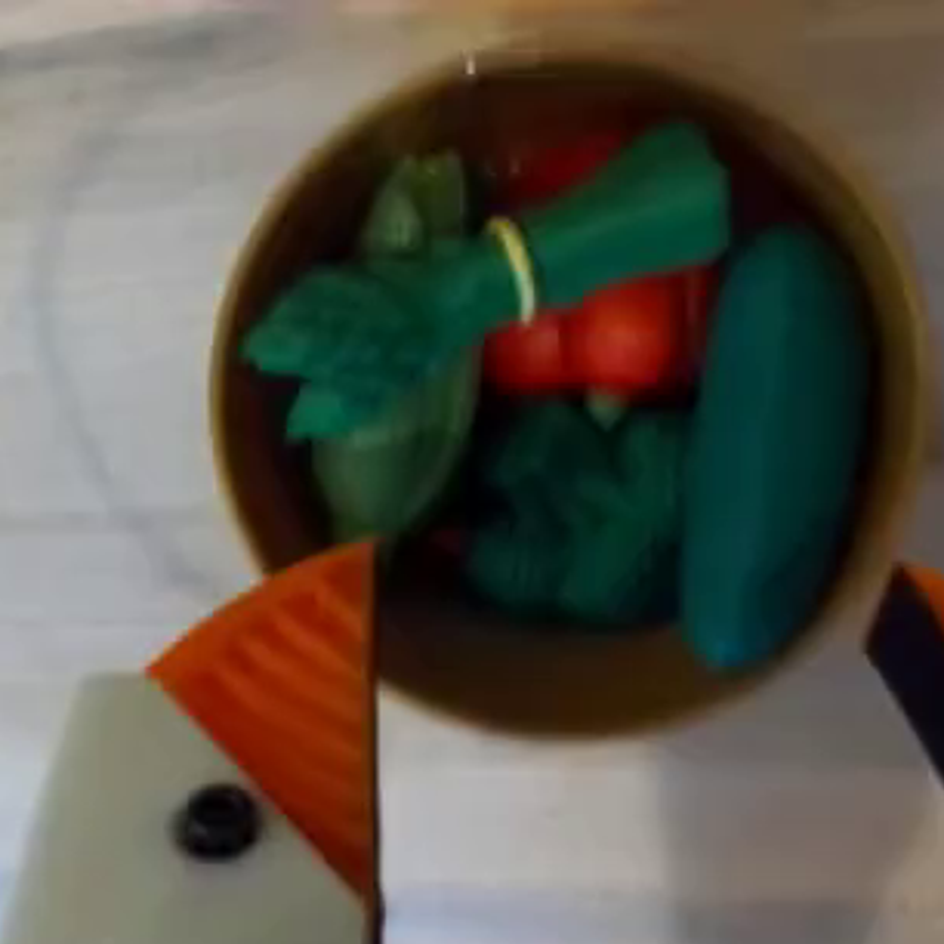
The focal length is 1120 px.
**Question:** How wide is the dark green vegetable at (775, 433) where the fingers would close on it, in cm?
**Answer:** Roughly 3.2 centimetres.

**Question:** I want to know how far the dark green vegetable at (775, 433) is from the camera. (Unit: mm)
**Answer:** Roughly 214 millimetres from the viewpoint.

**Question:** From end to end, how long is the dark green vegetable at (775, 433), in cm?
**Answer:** It's 8.5 centimetres long.

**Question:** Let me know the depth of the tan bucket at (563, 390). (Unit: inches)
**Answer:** Around 9.8 inches.

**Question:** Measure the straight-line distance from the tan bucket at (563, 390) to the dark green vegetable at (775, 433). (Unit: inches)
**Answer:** I'd say 2.0 inches.

